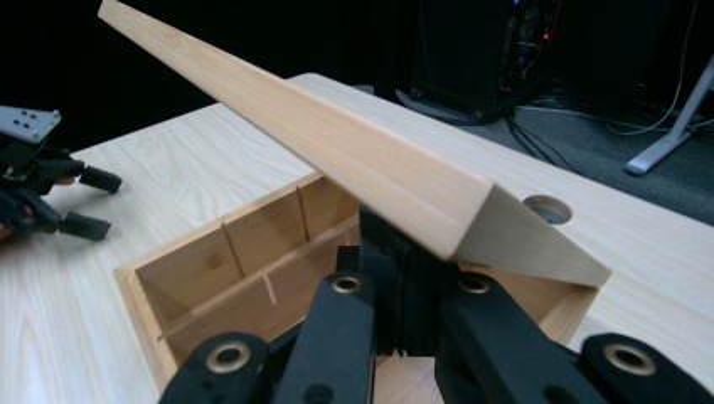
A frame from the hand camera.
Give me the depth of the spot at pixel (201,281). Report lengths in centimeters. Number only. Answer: 30.1
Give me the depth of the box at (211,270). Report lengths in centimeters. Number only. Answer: 30.1
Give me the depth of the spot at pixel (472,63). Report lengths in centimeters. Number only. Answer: 169.1
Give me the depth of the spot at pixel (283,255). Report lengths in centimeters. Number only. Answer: 34.8
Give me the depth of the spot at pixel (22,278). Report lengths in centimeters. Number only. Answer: 36.2
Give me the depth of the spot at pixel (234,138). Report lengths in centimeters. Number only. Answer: 55.9
